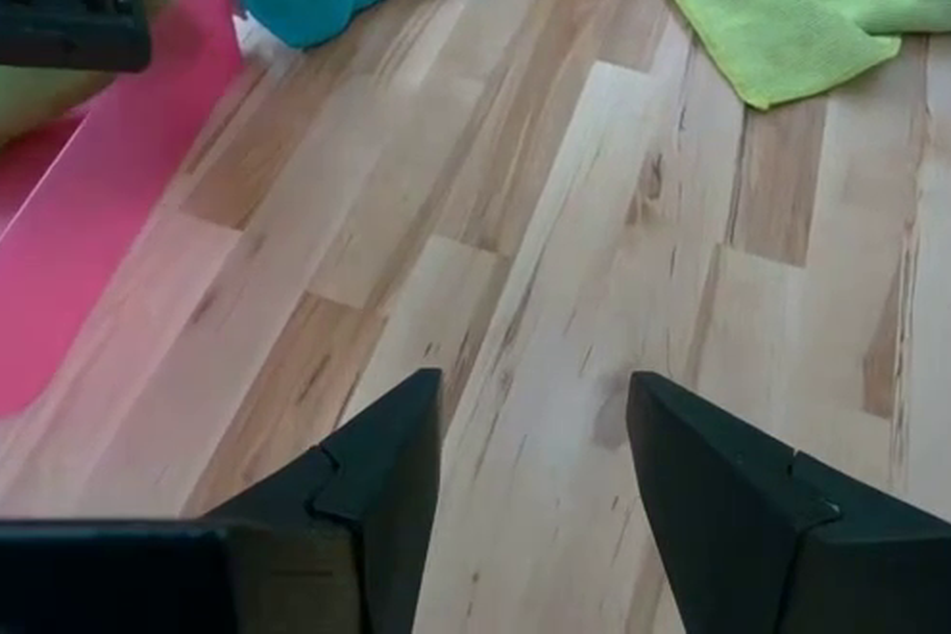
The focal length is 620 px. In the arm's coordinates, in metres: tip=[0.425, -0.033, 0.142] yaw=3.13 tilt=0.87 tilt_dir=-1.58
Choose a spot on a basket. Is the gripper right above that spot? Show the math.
Basket: at (45, 231)
Where the gripper would land: (520, 535)
Error right in the picture ≈ -0.185 m
Error up in the picture ≈ 0.103 m
Picture right, in the arm's axes = (cos(yaw), sin(yaw)) = (cos(3.13), sin(3.13)) = (-1.000, 0.012)
Picture up, in the arm's axes = (-sin(yaw), cos(yaw)) = (-0.012, -1.000)
Move = error right × picture right + error up × picture up = -0.185 × (-1.000, 0.012) + 0.103 × (-0.012, -1.000) = (0.184, -0.105) m
Goal = tip + move = (0.425, -0.033) + (0.184, -0.105) = (0.609, -0.138) m
Length of the move = √(0.184² + (-0.105)²) = 0.212 m
Lined up (within 0.02 m)? 0.212 ≥ 0.02, so no
